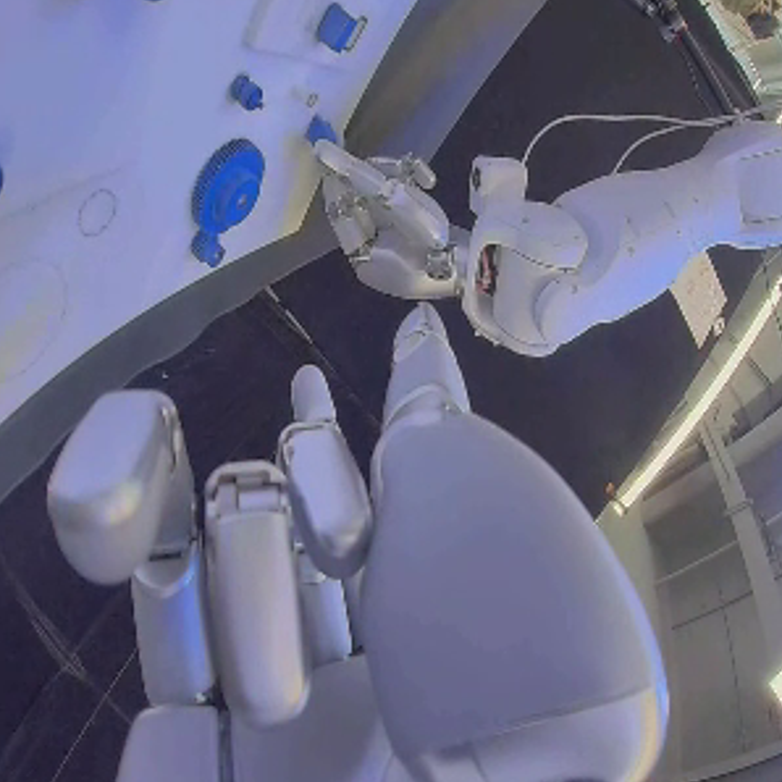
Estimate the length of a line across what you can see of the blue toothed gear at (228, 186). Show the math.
Physical size: about 7.7 cm
Endpoints: (194, 255), (250, 142)
Size in pixels = sqrt((250 - 194)^2 + (255 - 142)^2) = 126 px
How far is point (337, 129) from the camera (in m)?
0.289
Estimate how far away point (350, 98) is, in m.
0.264
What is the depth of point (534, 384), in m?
1.008
